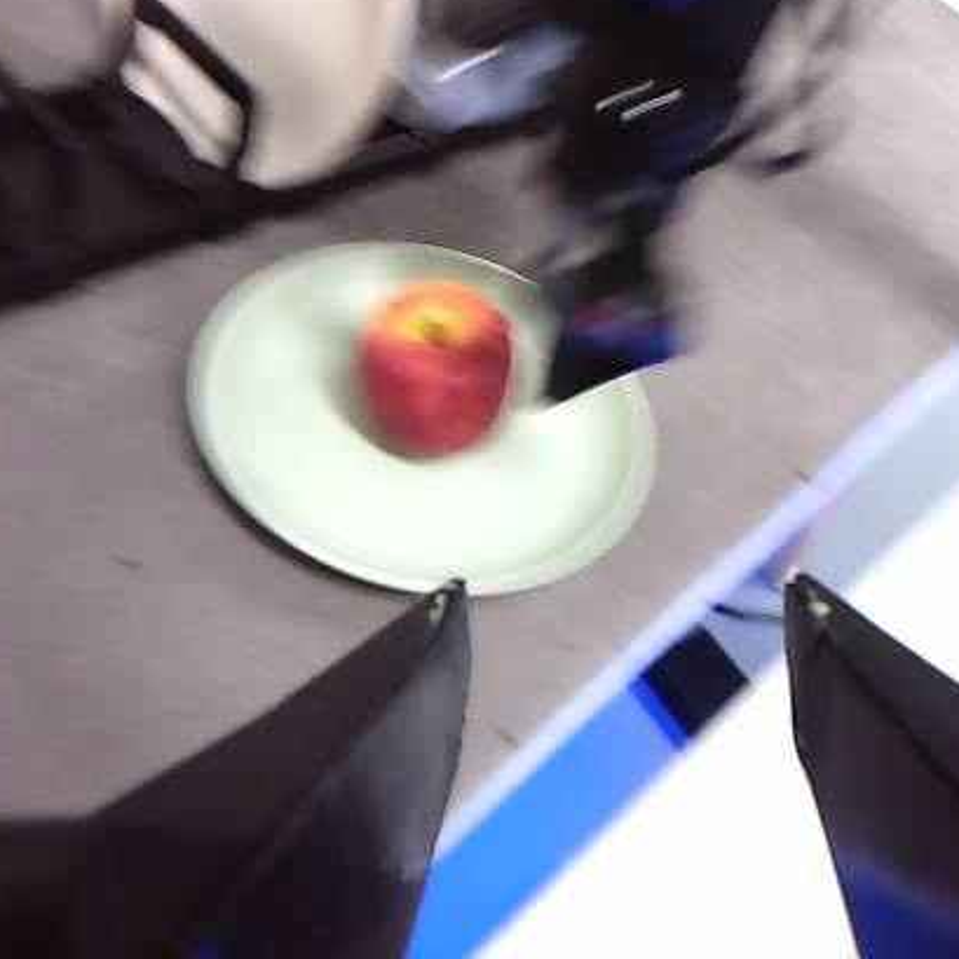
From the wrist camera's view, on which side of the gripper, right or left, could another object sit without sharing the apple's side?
right

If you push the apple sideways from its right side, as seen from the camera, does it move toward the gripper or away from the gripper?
away from the gripper

